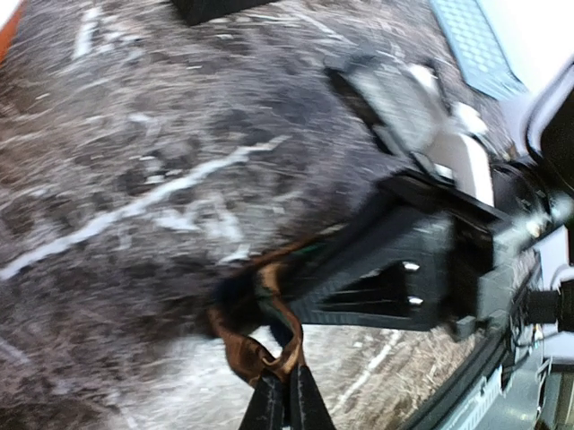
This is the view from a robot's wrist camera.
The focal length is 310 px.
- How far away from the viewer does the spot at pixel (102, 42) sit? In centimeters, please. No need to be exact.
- 13 centimeters
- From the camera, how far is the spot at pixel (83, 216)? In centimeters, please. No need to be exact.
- 12 centimeters
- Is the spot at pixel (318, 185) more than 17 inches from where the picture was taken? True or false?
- false
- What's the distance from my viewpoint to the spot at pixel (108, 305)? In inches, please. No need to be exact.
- 5 inches
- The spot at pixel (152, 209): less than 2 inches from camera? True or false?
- false
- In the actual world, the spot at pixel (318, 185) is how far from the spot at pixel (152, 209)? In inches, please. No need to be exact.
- 4 inches
